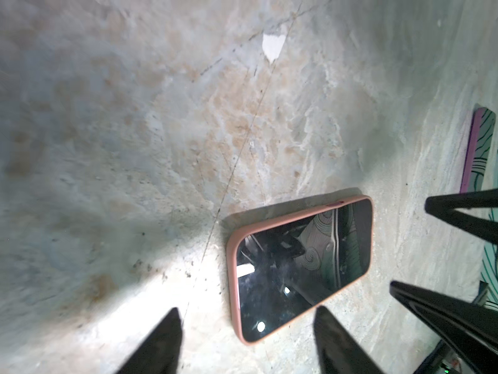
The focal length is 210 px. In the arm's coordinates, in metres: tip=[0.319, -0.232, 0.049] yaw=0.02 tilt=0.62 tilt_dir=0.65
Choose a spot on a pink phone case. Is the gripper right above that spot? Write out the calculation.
Pink phone case: pixel (233, 271)
Going straight down, the gripper lands at: (209, 275)
Gap right in the picture ≈ 0.011 m
Gap up in the picture ≈ 0.004 m
Picture right, in the arm's axes = (cos(yaw), sin(yaw)) = (cos(0.02), sin(0.02)) = (1.000, 0.020)
Picture up, in the arm's axes = (-sin(yaw), cos(yaw)) = (-0.020, 1.000)
Move = gap right × picture right + gap up × picture up = 0.011 × (1.000, 0.020) + 0.004 × (-0.020, 1.000) = (0.011, 0.004) m
Target = tip + move = (0.319, -0.232) + (0.011, 0.004) = (0.330, -0.228) m
Length of the move = √(0.011² + 0.004²) = 0.012 m
Lined up (within 0.02 m)? 0.012 < 0.02, so yes
